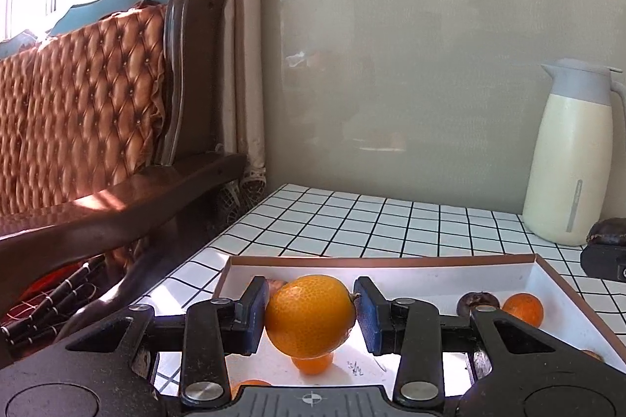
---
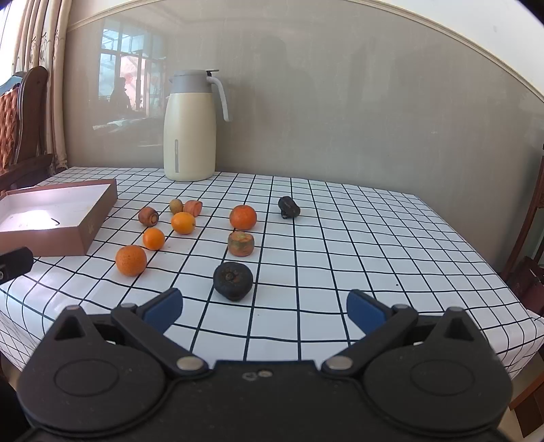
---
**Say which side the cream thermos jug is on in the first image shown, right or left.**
right

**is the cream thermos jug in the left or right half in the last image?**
left

